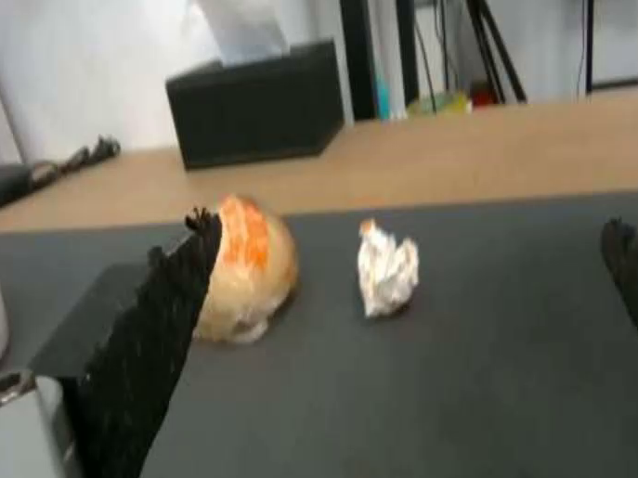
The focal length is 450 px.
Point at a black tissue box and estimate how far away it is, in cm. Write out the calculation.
Position in the image: (275, 108)
Endpoints: (175, 125), (340, 94)
Apparent size = sqrt((340 - 175)^2 + (125 - 94)^2) = 168 px
True size: about 22.3 cm
Distance = focal length * true size / apparent size = 450 * 22.3 / 168 = 59.7 cm
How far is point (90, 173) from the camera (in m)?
0.713
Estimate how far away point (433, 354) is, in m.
0.259
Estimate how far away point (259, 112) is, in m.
0.569
